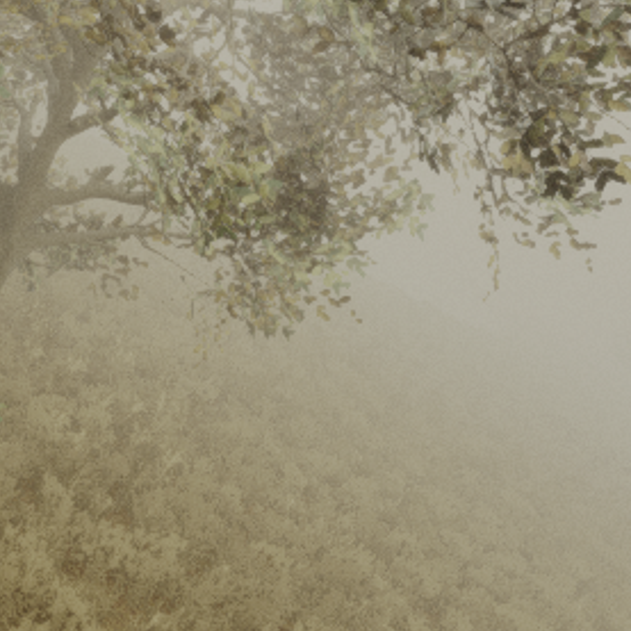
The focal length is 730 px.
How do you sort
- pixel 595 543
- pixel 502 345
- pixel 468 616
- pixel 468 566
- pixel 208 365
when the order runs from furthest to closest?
pixel 502 345 → pixel 595 543 → pixel 208 365 → pixel 468 566 → pixel 468 616

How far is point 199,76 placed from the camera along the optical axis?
15.0 feet

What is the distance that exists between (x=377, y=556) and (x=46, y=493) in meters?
5.24

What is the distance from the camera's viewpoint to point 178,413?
33.5ft

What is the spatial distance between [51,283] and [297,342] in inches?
277

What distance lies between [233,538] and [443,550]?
13.7 feet

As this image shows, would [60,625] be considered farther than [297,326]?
No

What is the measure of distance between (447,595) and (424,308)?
29324mm

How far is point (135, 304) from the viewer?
14558 millimetres

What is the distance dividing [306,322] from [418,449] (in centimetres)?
687

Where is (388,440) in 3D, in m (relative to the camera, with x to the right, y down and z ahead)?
(1.39, 2.53, 15.43)

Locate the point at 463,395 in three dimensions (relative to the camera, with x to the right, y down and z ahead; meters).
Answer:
(4.19, 2.29, 22.41)

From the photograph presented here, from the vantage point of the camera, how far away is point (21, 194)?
24.1ft

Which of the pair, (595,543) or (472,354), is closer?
(595,543)

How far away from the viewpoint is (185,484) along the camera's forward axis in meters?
9.30

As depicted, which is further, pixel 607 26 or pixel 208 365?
pixel 208 365

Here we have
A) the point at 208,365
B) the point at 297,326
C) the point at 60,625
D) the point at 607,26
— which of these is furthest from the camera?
the point at 297,326

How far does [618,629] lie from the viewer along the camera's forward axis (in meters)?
12.9

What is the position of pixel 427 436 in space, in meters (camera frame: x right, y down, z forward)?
(2.44, 2.74, 17.45)

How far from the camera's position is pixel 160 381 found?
10.7 metres

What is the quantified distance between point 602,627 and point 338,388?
6.66 meters

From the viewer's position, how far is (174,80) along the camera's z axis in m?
4.56
